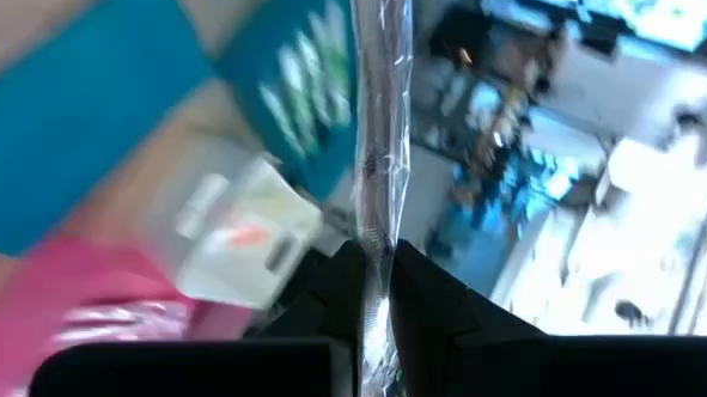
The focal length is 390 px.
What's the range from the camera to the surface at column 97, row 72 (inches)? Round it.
The depth is 10 in.
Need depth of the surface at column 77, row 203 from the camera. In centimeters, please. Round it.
Its depth is about 28 cm.
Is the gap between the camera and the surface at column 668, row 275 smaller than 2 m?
No
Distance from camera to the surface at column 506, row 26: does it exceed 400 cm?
No
